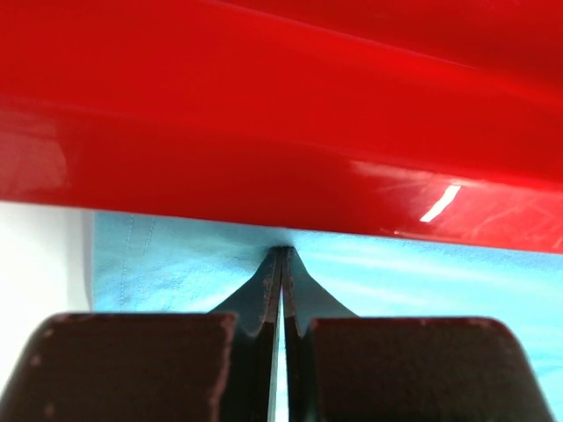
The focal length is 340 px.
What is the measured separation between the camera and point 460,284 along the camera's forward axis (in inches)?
6.56

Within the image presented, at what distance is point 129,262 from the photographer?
5.25 inches

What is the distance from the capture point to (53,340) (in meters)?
0.029

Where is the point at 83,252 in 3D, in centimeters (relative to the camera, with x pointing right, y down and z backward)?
(-8.1, 1.8, -13.4)

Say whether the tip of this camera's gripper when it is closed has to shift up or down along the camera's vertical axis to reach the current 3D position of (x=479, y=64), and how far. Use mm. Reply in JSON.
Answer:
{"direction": "up", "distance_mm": 67}

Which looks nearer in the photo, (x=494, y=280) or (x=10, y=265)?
(x=10, y=265)

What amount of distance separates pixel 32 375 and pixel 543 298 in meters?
0.231

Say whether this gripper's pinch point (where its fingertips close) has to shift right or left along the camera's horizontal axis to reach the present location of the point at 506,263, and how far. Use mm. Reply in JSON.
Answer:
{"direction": "right", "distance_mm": 111}

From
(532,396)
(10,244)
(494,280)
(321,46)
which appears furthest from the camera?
(494,280)

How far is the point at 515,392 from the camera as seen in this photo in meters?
0.027

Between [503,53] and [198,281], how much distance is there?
0.143 m

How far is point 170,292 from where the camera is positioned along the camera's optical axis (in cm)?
14.5

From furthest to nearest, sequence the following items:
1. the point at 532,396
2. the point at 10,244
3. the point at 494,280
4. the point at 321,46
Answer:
the point at 494,280 → the point at 10,244 → the point at 321,46 → the point at 532,396

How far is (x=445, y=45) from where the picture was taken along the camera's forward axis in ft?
0.354

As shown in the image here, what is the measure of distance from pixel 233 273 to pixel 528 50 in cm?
13.7

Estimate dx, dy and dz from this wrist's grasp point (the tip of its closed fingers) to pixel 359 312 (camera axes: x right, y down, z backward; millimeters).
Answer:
(40, 35, -20)

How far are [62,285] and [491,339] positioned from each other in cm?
16.2

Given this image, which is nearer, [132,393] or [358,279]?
[132,393]

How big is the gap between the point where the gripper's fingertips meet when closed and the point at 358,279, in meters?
0.040

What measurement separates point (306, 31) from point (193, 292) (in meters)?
0.112

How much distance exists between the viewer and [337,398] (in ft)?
0.090

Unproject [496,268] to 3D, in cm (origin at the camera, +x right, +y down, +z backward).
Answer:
(10.5, 3.0, -16.4)

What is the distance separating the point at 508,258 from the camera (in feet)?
0.530

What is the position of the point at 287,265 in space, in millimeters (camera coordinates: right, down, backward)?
(1, 19, -115)

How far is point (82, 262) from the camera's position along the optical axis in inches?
5.37

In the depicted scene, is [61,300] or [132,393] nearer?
[132,393]
